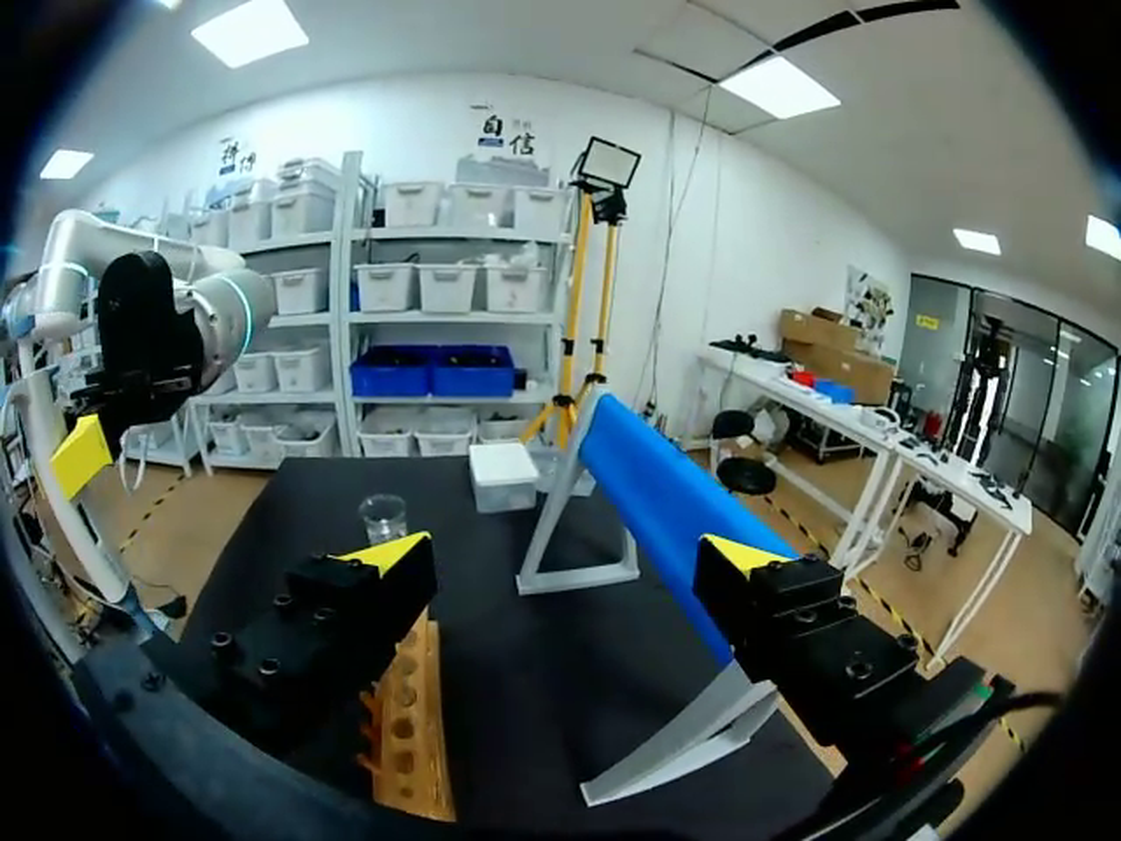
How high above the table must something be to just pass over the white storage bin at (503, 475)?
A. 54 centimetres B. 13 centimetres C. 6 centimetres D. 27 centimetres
C.
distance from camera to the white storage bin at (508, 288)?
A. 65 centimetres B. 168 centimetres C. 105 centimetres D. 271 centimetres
B.
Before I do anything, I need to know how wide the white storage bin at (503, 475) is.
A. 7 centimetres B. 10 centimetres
B.
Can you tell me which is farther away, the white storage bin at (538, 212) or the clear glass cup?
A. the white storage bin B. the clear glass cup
A.
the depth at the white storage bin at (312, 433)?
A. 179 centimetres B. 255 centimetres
A.
